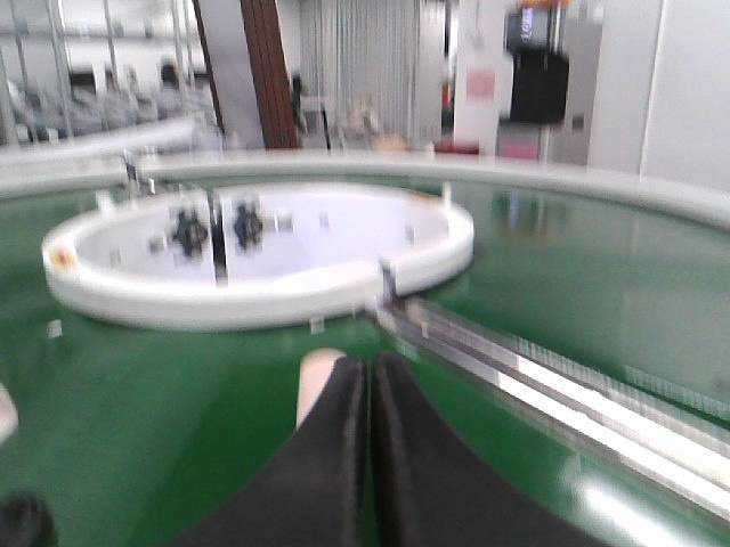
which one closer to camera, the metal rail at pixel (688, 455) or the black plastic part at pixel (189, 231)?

The metal rail

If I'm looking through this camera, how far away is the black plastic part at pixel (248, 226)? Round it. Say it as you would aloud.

One hundred ten centimetres

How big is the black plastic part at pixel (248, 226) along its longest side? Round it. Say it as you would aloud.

Nine centimetres

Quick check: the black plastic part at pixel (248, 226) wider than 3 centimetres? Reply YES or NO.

YES

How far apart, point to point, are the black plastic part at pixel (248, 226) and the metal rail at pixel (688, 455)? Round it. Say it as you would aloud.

Eighty-five centimetres

